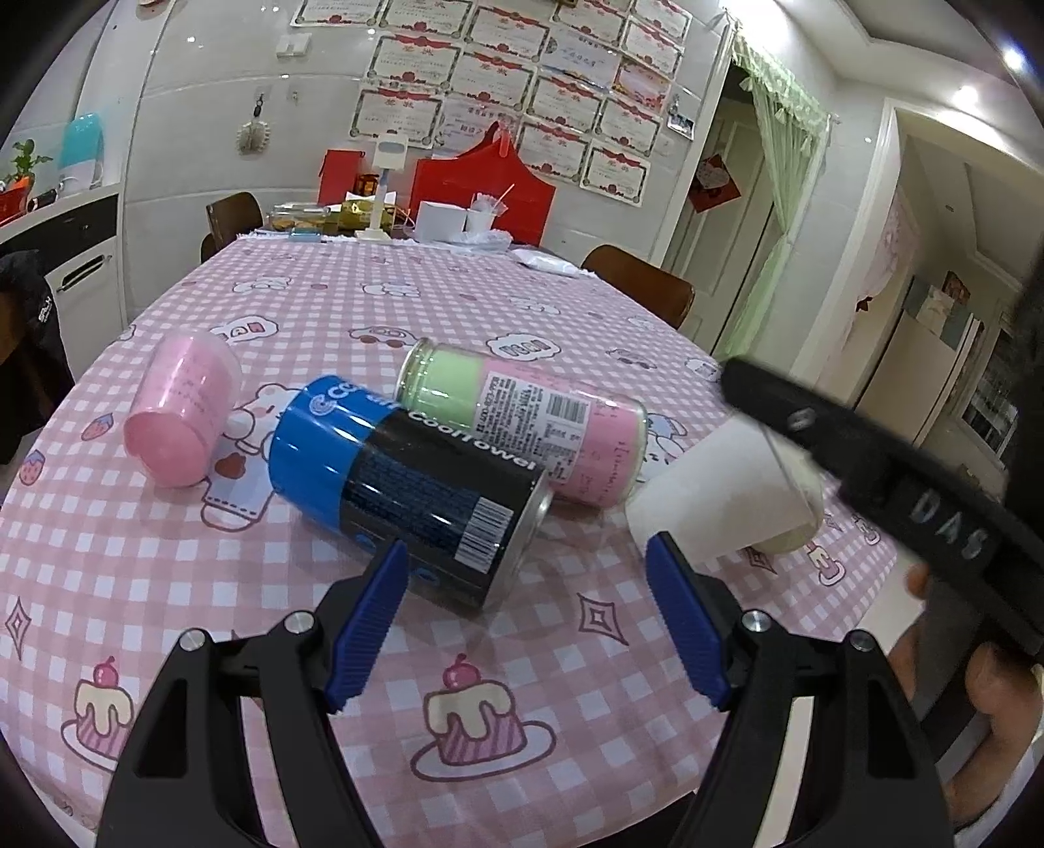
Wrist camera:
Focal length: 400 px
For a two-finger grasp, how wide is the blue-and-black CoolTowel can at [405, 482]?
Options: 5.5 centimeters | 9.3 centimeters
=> 5.5 centimeters
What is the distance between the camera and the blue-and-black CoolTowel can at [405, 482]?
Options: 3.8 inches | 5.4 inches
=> 5.4 inches
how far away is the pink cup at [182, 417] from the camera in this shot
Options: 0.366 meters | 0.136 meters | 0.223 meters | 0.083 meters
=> 0.136 meters
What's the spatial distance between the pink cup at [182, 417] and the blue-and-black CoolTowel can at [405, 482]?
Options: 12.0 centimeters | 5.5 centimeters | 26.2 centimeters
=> 12.0 centimeters
